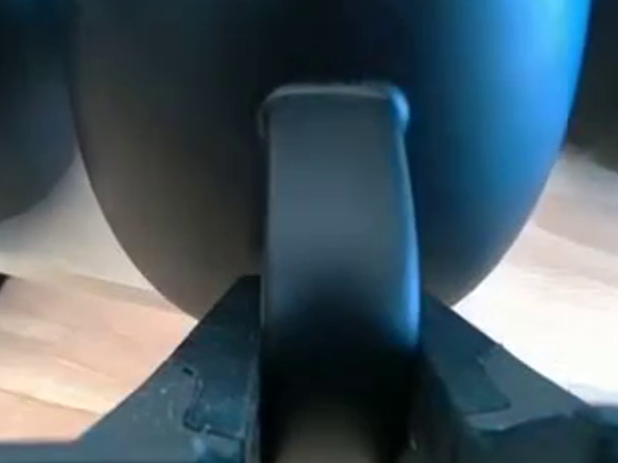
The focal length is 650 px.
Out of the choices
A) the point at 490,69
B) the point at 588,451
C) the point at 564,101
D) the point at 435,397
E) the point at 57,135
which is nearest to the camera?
the point at 588,451

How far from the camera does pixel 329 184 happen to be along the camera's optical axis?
0.084 m

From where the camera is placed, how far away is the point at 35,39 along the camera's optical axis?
0.633 feet

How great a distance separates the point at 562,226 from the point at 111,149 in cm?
19.7

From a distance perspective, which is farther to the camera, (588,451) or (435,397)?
(435,397)

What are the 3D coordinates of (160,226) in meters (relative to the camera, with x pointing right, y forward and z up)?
(-0.027, 0.119, 0.001)

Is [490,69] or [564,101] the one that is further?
[564,101]

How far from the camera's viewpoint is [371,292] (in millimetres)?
78

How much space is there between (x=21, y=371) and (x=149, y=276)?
0.916ft

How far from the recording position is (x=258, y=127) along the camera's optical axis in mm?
96

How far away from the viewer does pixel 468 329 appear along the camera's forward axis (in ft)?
0.279

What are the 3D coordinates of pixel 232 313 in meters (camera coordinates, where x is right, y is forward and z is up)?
(-0.010, 0.087, -0.011)

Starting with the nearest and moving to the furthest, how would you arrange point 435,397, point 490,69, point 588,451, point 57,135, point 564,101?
point 588,451 < point 435,397 < point 490,69 < point 564,101 < point 57,135

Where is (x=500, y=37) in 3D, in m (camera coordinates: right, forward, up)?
(0.027, 0.097, 0.028)

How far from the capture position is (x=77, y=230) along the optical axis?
0.226 metres

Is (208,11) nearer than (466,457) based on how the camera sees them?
No

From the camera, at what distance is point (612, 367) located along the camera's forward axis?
227 millimetres

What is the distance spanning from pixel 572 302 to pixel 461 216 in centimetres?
14.5

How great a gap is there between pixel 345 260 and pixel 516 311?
174 millimetres

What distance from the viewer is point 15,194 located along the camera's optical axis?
21.4cm

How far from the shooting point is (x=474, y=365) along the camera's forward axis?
76mm

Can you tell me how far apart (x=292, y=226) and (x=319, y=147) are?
0.012 m

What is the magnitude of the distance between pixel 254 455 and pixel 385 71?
0.054m
